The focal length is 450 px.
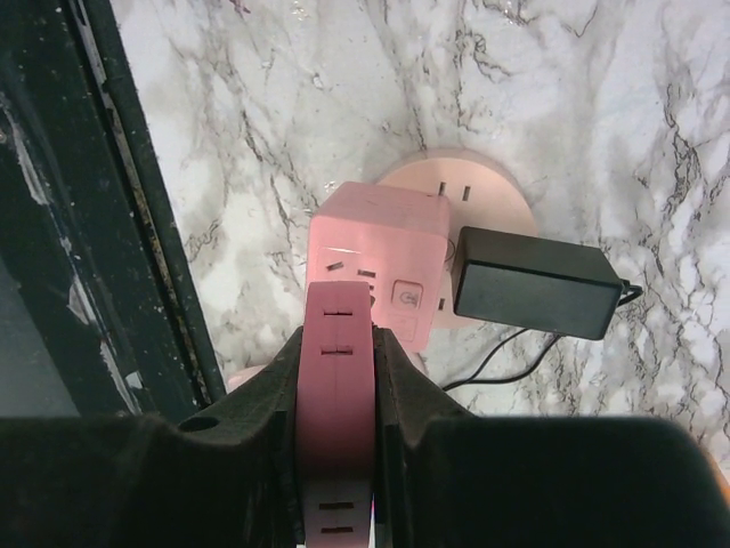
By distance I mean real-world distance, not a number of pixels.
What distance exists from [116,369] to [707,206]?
43.0 centimetres

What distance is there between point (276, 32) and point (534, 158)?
0.514ft

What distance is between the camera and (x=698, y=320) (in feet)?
0.873

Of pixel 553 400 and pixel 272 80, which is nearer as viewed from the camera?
pixel 272 80

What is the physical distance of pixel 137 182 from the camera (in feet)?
0.989

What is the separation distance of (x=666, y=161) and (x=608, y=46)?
0.068m

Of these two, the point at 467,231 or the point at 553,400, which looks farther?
the point at 553,400

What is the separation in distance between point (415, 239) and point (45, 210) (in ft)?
0.934

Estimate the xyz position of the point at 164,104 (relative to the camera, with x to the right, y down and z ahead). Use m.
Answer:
(-0.124, -0.105, 0.270)

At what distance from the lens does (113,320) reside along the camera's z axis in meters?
0.351

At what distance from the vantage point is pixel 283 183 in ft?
0.910

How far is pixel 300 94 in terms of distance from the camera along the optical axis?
0.831ft

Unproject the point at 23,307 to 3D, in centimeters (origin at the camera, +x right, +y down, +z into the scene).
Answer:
(-28.2, 2.5, 36.0)

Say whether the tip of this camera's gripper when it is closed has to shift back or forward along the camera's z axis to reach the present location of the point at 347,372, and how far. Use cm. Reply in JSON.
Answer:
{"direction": "back", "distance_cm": 5.1}

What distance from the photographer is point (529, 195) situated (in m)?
0.254

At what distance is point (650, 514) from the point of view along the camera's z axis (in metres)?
0.030

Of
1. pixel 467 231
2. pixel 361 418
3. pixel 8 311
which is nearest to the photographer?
pixel 361 418

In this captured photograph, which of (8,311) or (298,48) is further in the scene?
(8,311)

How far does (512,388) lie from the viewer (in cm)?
31.0

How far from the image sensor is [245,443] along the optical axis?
1.58 inches

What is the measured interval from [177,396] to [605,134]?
36.5 centimetres

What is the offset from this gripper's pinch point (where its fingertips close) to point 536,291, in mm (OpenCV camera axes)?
(81, -13, 51)

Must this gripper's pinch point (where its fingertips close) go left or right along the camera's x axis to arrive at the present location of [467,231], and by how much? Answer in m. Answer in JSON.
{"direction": "right", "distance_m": 0.057}

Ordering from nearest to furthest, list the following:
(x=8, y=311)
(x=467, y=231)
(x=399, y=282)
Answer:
(x=399, y=282) → (x=467, y=231) → (x=8, y=311)

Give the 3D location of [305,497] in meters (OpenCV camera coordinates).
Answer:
(-0.011, 0.038, 0.077)

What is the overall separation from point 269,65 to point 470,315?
17.6 centimetres

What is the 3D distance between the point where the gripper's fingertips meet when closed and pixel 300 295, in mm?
166
